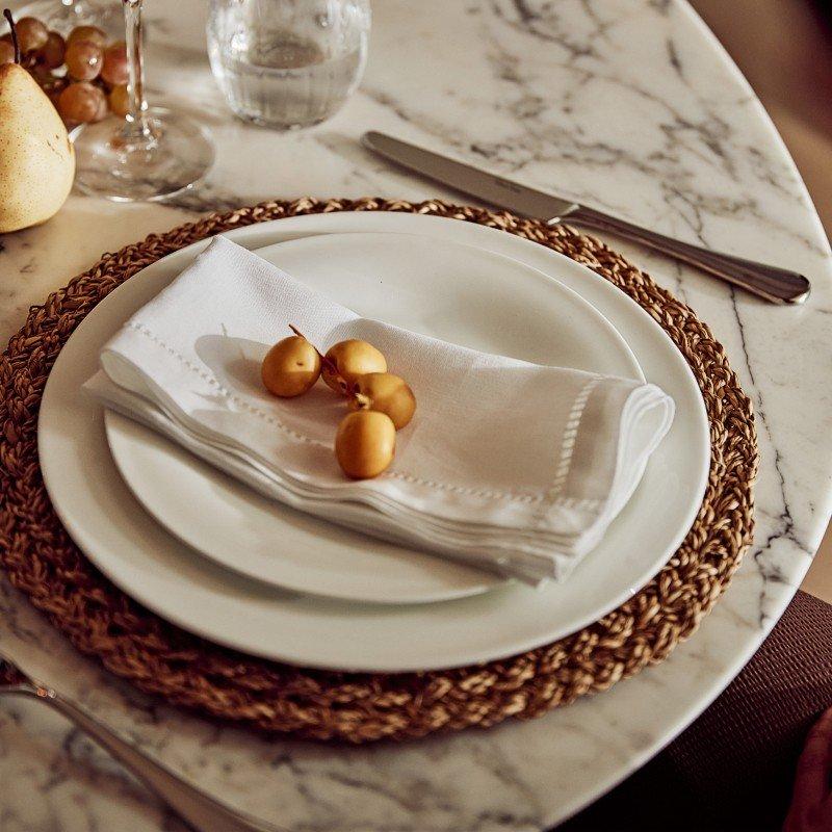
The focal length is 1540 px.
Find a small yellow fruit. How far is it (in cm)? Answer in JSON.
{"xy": [384, 396], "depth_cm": 61.6}
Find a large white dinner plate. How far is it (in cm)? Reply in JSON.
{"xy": [335, 619], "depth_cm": 56.7}
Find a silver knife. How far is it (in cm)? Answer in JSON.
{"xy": [590, 218], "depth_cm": 78.7}
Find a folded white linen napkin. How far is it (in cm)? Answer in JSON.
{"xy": [447, 462], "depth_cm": 61.1}
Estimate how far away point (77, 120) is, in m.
0.837
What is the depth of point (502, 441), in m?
0.614
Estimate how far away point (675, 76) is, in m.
0.934
